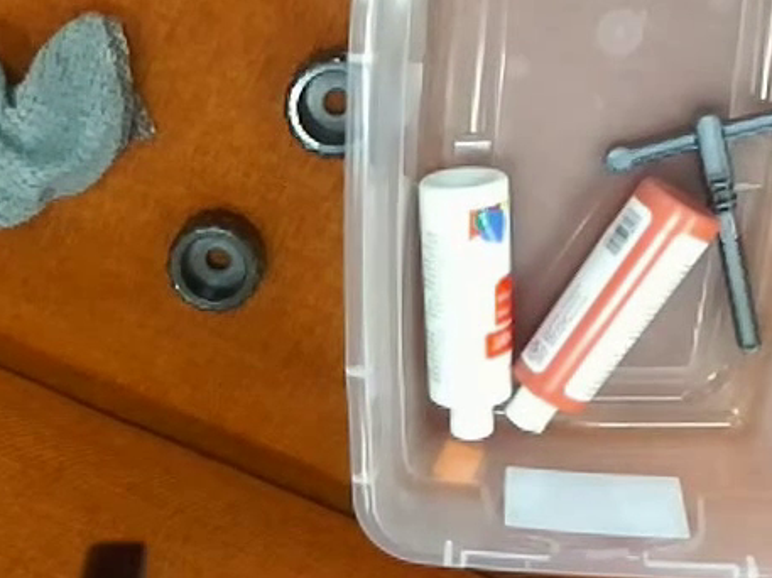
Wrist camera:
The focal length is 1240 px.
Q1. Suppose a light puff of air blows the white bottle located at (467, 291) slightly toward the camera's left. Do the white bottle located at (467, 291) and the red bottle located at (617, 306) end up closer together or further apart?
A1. further apart

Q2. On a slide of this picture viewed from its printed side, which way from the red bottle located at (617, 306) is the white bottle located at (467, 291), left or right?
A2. left

